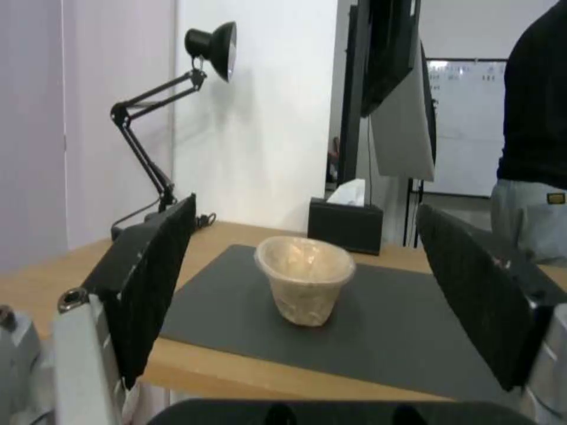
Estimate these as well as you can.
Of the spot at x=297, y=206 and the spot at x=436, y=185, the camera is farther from the spot at x=436, y=185.
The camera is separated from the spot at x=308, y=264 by 51.3 centimeters.
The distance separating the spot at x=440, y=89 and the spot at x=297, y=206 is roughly 238.9 centimeters.
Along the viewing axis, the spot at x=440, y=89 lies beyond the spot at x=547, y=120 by 158.2 centimeters.
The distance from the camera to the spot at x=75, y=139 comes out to 102.8 centimeters.
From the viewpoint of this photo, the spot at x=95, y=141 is 101.9 centimeters away.
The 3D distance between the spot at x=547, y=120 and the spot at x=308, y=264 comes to 117.6 centimeters.
